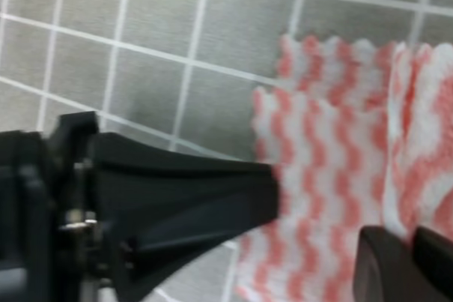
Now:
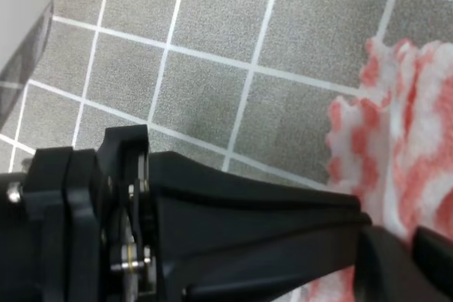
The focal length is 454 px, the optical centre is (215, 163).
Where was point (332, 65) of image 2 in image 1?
[255, 59]
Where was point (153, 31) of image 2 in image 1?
[104, 29]
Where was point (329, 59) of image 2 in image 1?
[252, 54]
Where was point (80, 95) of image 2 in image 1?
[42, 89]
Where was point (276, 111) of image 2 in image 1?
[211, 100]
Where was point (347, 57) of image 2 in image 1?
[266, 52]
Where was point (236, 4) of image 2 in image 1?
[173, 5]
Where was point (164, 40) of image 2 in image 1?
[113, 38]
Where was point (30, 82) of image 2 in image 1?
out of view
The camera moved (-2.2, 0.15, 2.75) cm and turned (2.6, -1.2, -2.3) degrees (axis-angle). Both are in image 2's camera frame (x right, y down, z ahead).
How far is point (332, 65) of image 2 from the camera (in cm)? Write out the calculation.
Match in image 1: (255, 59)
Lens distortion: small
Without the rotation = (255, 59) rotated by (-2.6, 1.2, 2.3) degrees = (268, 82)
Shift in x = 268 − 332 = -64 px
Pixels from centre = 268 − 215 = 53 px
Depth = (focal length × move right − pixels from centre × move ahead) ÷ shift = (454 × (-2.2) − 53 × 2.75) ÷ (-64) = (-998.8 − 145.75) ÷ (-64) = -1144.55 ÷ (-64) = 17.9 cm
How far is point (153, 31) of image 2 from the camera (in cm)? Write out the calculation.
Match in image 1: (104, 29)
Lens distortion: small
Without the rotation = (104, 29) rotated by (-2.6, 1.2, 2.3) degrees = (120, 48)
Shift in x = 120 − 153 = -33 px
Pixels from centre = 120 − 215 = -95 px
Depth = (focal length × move right − pixels from centre × move ahead) ÷ shift = (454 × (-2.2) − (-95) × 2.75) ÷ (-33) = (-998.8 − (-261.25)) ÷ (-33) = -737.55 ÷ (-33) = 22.3 cm
